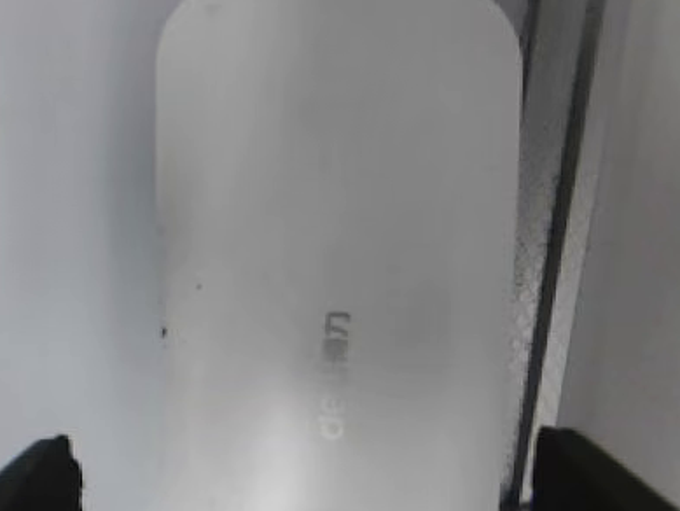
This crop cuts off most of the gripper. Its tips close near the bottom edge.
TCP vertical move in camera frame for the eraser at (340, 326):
Up.
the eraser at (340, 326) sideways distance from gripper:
Right: 0.3 in.
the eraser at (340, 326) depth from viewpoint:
5.6 in.
